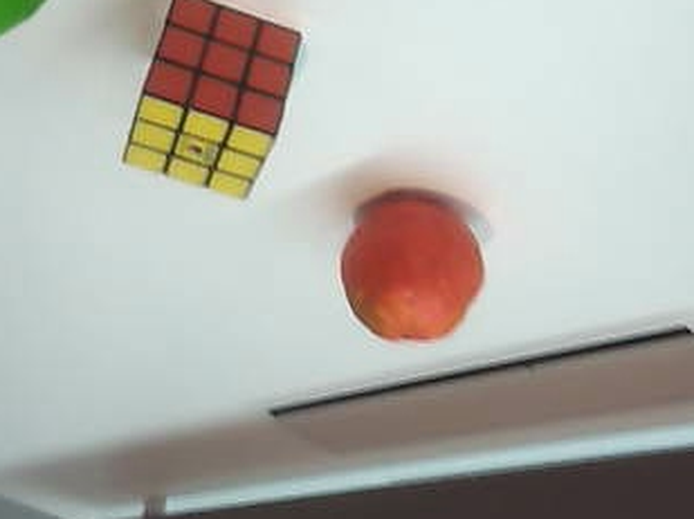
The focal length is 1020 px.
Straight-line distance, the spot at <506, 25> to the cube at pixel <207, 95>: thirteen centimetres.
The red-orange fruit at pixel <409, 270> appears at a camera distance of fifty centimetres.
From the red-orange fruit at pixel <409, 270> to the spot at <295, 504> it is fifty-one centimetres.
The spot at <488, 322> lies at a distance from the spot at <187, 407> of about thirty-two centimetres.
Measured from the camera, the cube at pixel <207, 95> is forty-one centimetres away.
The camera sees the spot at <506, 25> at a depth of forty-one centimetres.
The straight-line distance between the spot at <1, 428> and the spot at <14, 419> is four centimetres.
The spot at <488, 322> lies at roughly sixty-five centimetres from the camera.
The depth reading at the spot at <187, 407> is eighty-seven centimetres.
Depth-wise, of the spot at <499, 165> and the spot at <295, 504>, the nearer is the spot at <499, 165>.
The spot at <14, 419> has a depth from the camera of ninety-six centimetres.
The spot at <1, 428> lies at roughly ninety-nine centimetres from the camera.
